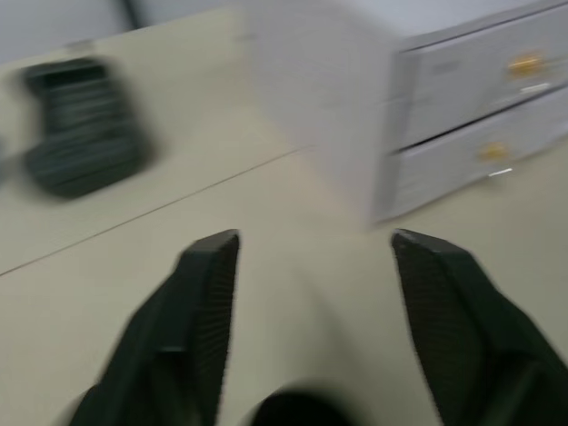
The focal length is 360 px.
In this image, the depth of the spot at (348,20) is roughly 18 cm.
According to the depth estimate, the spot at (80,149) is 28 cm from the camera.
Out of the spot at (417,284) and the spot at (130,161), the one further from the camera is the spot at (130,161).
